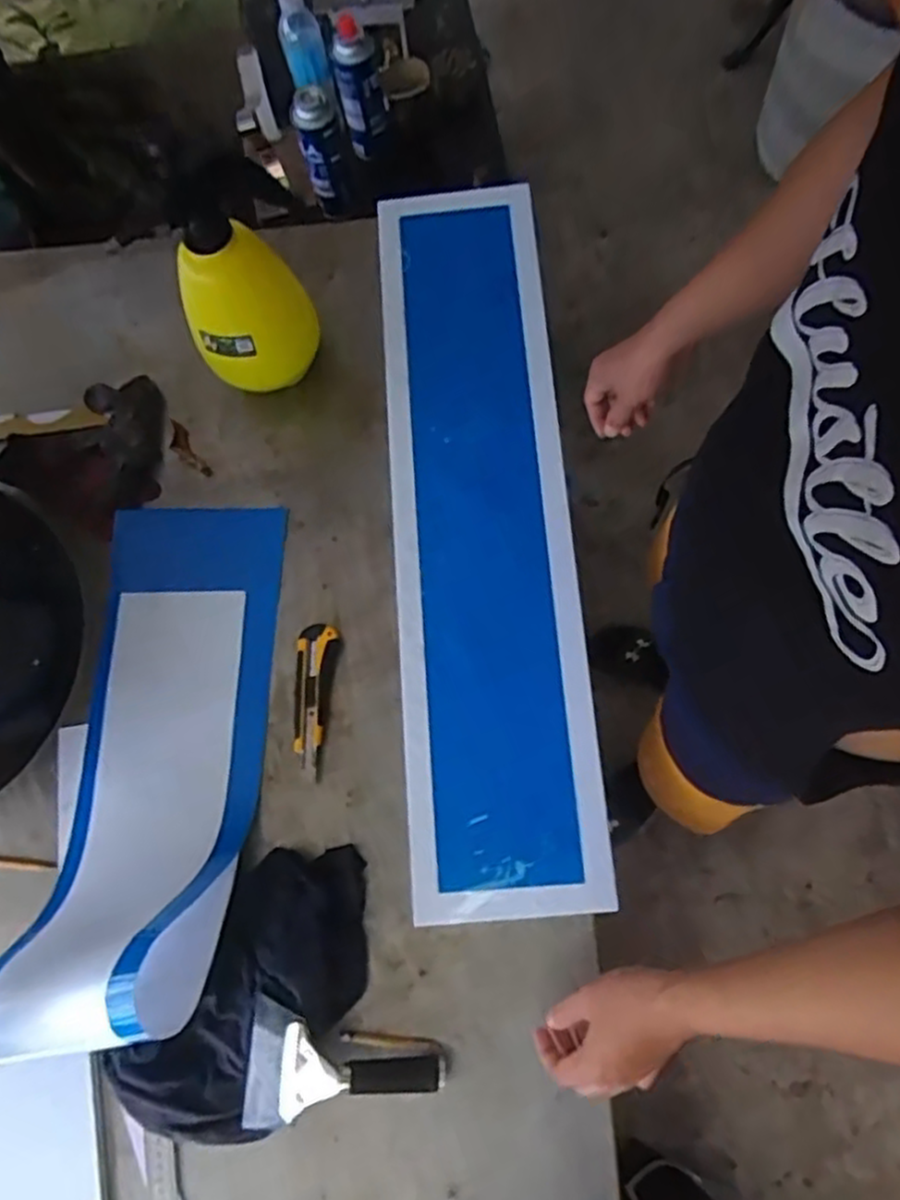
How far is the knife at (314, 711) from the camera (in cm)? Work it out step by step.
Edges: (330, 625), (304, 770)
Actual span parallel to the image plane ≈ 15.8 cm
Span in pixels = √((330 − 304)² + (770 − 625)²) = 147 px
Focal length ≈ 740 px
Distance = focal length × actual span / span in pixels = 740 × 15.8 / 147 = 79.5 cm
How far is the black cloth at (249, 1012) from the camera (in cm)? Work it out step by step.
Edges: (361, 853), (147, 1131)
Actual span parallel to the image plane ≈ 33.1 cm
Span in pixels = √((361 − 147)² + (1131 − 853)²) = 351 px
Distance = focal length × actual span / span in pixels = 740 × 33.1 / 351 = 69.8 cm
